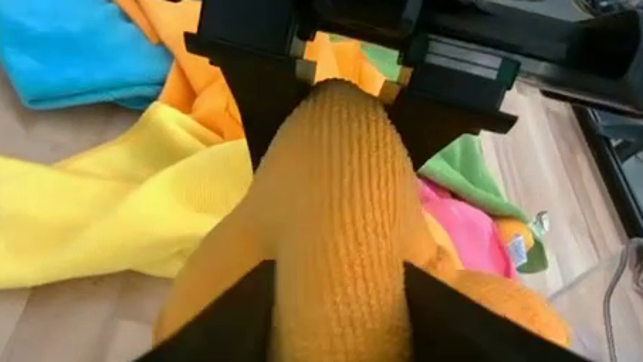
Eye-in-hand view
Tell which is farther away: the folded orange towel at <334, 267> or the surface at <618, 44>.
The surface at <618, 44>.
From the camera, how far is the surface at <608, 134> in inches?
About 26.5 inches.
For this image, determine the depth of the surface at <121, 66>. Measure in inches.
About 13.4 inches.
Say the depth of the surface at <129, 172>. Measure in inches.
About 12.5 inches.
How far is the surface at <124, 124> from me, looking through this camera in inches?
About 13.8 inches.
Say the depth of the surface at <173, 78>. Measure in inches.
About 13.9 inches.
